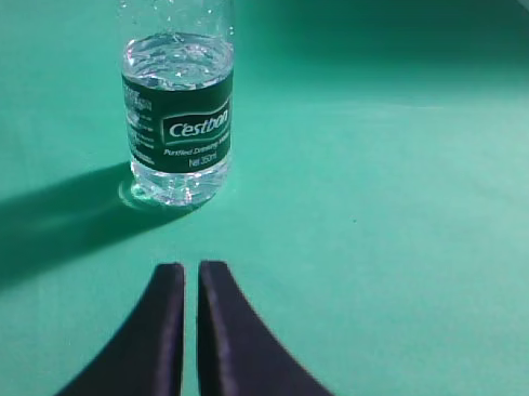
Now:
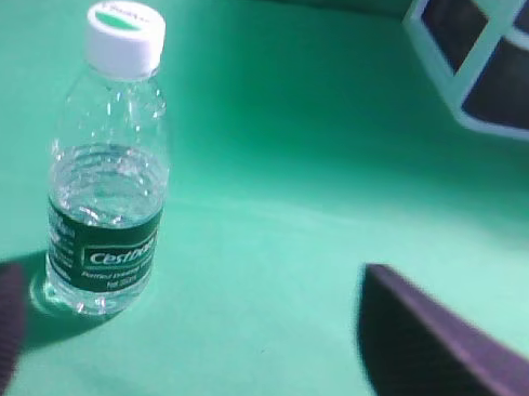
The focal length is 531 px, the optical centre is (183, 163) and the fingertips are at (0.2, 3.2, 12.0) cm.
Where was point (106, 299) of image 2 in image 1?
[191, 183]
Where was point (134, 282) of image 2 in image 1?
[215, 163]
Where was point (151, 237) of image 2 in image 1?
[226, 107]
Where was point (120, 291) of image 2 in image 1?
[203, 174]
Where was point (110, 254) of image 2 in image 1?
[188, 124]
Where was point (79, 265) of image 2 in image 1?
[160, 143]
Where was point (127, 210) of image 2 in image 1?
[198, 74]
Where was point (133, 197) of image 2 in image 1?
[202, 62]
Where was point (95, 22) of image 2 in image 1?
out of view
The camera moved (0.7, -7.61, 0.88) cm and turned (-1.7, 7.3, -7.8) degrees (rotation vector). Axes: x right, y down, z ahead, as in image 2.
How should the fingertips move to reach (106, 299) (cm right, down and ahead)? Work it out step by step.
Match in image 1: (191, 183)
Lens distortion: small
Without the rotation = (191, 183) rotated by (1.7, -7.3, 7.8) degrees = (122, 164)
Shift in y = 164 − 299 = -135 px
Pixels from centre = 164 − 163 = 1 px
Depth = (focal length × move down − pixels from centre × move ahead) / shift = (531 × (-7.61) − 1 × 0.88) / (-135) = (-4040.91 − 0.88) / (-135) = -4041.79 / (-135) = 29.9 cm
Right of the camera = (x − centre x) × depth / focal length = (106 − 183) × 29.9 / 531 = -4.3 cm
Down from the camera = (y − centre y) × depth / focal length = (299 − 163) × 29.9 / 531 = 7.7 cm
From the fingertips = (right, down, depth) − fingertips = (-4.3, 7.7, 29.9) − (0.2, 3.2, 12.0) = (-4.5, 4.5, 17.9) cm
Between the fingers? no
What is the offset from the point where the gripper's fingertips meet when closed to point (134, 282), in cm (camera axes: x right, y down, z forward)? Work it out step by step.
Match in image 1: (215, 163)
Lens distortion: small
Without the rotation = (215, 163) rotated by (1.7, -7.3, 7.8) degrees = (148, 147)
Shift in y = 147 − 282 = -135 px
Pixels from centre = 147 − 163 = -16 px
Depth = (focal length × move down − pixels from centre × move ahead) / shift = (531 × (-7.61) − (-16) × 0.88) / (-135) = (-4040.91 − (-14.08)) / (-135) = -4026.83 / (-135) = 29.8 cm
Right of the camera = (x − centre x) × depth / focal length = (134 − 183) × 29.8 / 531 = -2.7 cm
Down from the camera = (y − centre y) × depth / focal length = (282 − 163) × 29.8 / 531 = 6.7 cm
From the fingertips = (right, down, depth) − fingertips = (-2.7, 6.7, 29.8) − (0.2, 3.2, 12.0) = (-2.9, 3.5, 17.8) cm
Between the fingers? no
